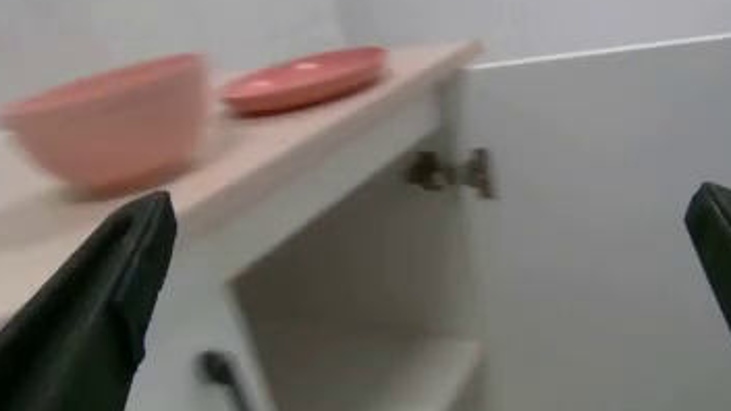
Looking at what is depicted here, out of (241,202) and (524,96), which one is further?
(524,96)

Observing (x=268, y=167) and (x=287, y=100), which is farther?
(x=287, y=100)

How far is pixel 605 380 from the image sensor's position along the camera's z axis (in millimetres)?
810

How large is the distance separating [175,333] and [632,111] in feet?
1.64

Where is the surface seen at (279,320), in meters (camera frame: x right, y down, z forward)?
(-0.128, 0.172, 1.012)

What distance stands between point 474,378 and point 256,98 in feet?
1.55

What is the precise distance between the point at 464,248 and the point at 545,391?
8.61 inches

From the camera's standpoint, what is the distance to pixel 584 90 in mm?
705

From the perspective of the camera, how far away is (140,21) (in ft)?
3.75

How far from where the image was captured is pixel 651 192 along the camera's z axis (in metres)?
0.71

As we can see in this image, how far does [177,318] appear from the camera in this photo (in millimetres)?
450

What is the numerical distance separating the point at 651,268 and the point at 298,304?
0.48m

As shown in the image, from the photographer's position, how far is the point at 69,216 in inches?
19.76

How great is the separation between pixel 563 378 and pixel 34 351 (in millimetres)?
820

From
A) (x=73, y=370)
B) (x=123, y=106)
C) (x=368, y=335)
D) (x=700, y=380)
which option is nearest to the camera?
(x=73, y=370)

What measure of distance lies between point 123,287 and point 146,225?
0.02m

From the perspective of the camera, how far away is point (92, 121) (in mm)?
454

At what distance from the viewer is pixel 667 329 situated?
75.7 cm

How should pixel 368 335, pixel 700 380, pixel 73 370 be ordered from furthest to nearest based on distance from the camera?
1. pixel 368 335
2. pixel 700 380
3. pixel 73 370

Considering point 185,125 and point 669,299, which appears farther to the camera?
point 669,299

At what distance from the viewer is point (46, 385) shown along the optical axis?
0.08m

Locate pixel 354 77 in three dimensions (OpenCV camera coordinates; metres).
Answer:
(-0.010, -0.122, 0.667)

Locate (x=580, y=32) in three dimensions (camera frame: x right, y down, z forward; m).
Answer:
(0.457, -0.367, 1.458)
